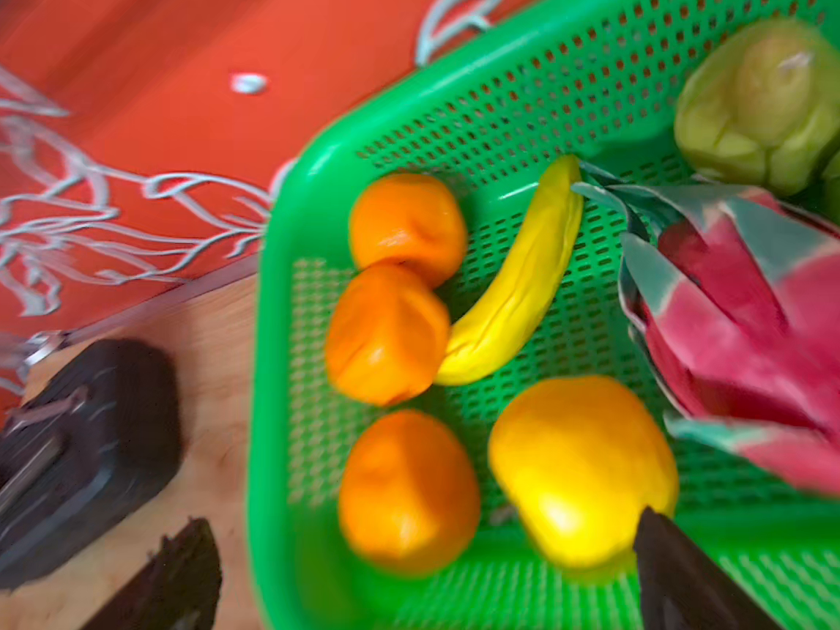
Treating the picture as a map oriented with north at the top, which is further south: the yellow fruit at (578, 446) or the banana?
the yellow fruit
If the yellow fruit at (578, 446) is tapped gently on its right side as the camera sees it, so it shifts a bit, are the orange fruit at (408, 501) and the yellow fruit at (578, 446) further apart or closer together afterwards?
closer together
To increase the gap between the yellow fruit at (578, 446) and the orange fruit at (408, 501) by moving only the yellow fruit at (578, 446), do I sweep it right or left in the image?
right
